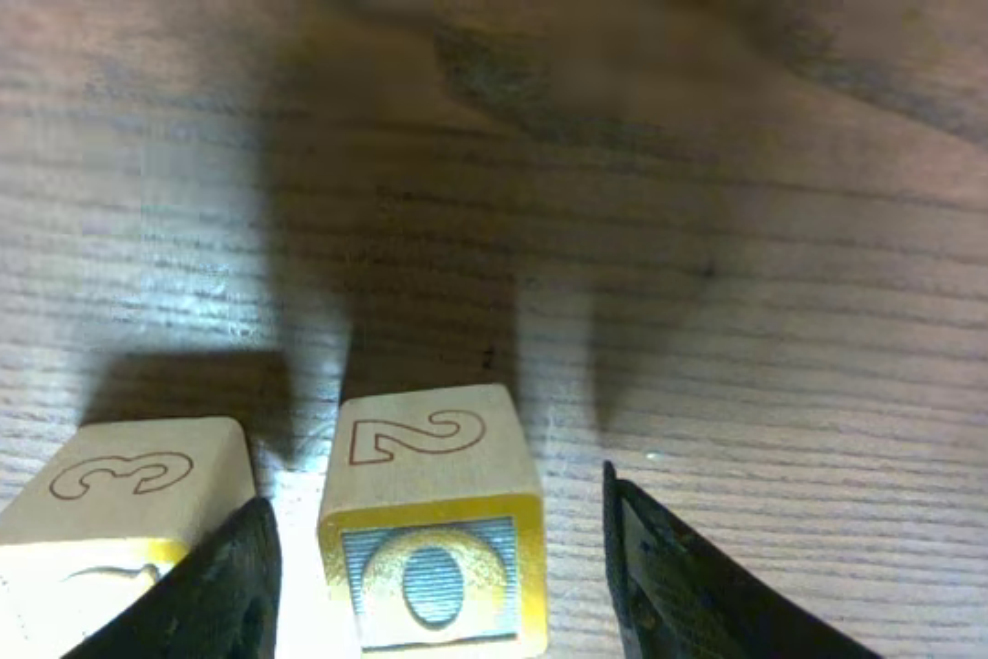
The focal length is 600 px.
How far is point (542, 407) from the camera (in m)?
0.10
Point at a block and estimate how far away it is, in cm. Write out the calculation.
Pixel: (430, 509)
Edges: (318, 527), (541, 519)
Size in pixels = sqrt((541 - 318)^2 + (527 - 519)^2) = 223 px
Actual size: about 2.8 cm
Distance = focal length * actual size / size in pixels = 600 * 2.8 / 223 = 7.5 cm
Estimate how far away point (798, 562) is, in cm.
12.0
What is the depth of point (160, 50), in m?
0.08
